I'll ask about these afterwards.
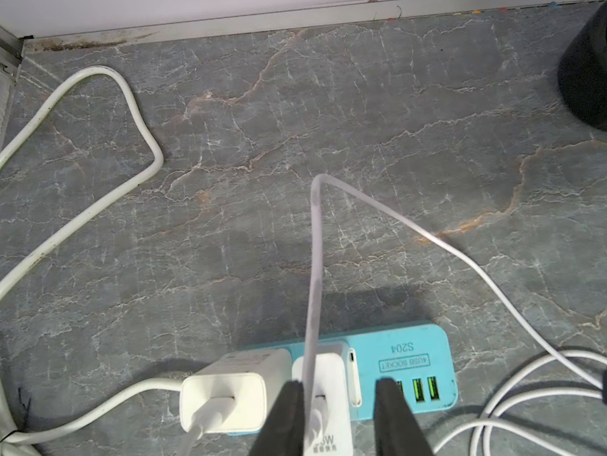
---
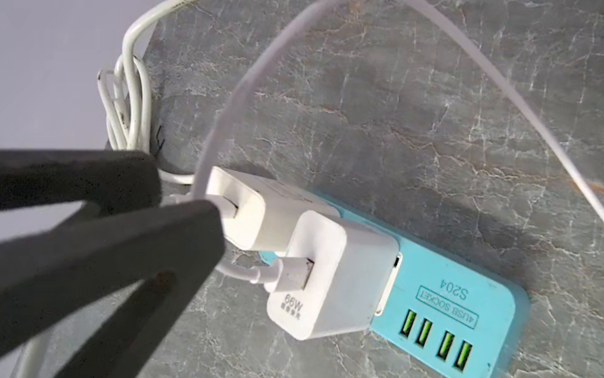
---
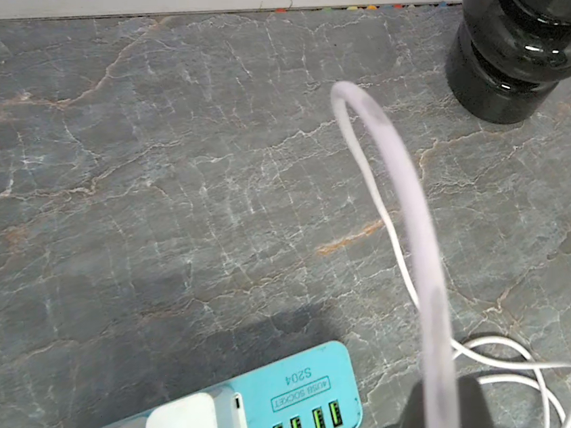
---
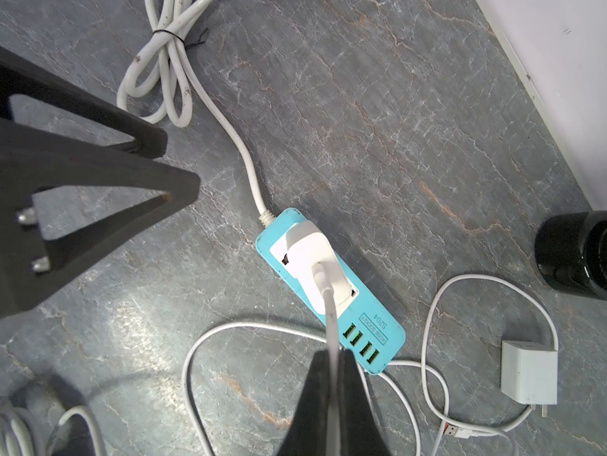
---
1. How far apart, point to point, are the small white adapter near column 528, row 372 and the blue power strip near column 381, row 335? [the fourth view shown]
6.9 in
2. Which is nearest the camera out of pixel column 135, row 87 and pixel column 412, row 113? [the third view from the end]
pixel column 412, row 113
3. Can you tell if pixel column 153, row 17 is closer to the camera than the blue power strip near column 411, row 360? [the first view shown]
no
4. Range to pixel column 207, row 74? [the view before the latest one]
15.0 in
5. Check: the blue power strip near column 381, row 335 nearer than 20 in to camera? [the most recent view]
yes
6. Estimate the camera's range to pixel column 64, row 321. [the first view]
12.2 in
